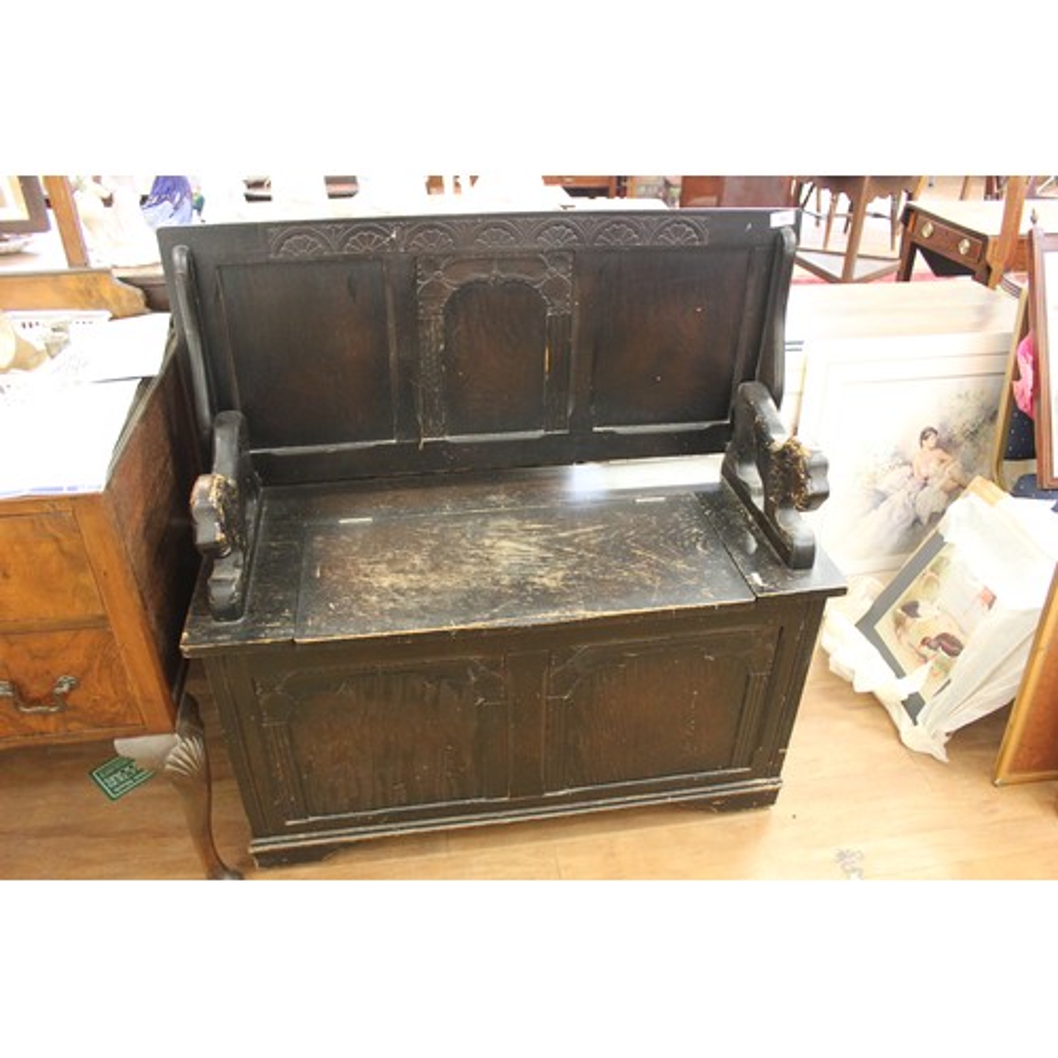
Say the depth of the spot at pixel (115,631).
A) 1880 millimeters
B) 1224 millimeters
A)
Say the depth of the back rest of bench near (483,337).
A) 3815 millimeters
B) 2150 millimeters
B)
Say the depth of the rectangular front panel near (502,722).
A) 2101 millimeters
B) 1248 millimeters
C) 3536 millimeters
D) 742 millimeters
A)
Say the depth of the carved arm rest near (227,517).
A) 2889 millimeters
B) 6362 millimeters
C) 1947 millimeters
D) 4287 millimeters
C)
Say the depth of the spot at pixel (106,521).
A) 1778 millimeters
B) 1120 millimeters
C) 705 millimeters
A)
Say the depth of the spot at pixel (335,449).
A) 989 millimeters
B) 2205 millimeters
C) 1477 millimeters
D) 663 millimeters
B)
